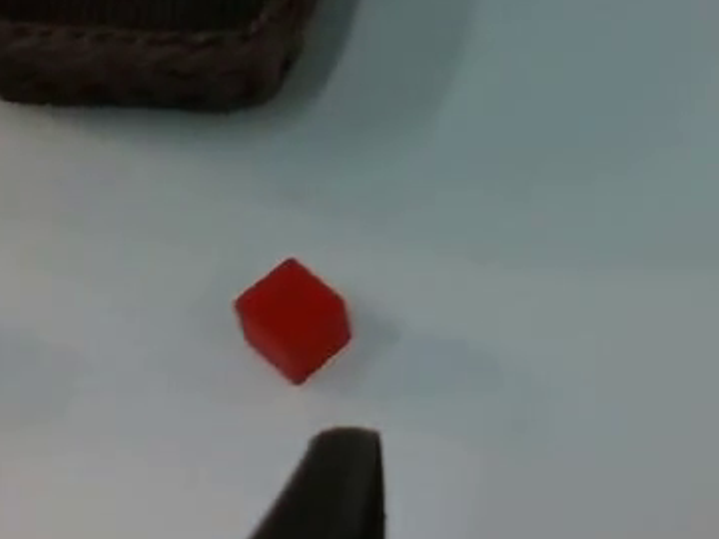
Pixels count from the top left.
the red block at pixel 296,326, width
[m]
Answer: 0.038 m
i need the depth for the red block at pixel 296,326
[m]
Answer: 0.436 m
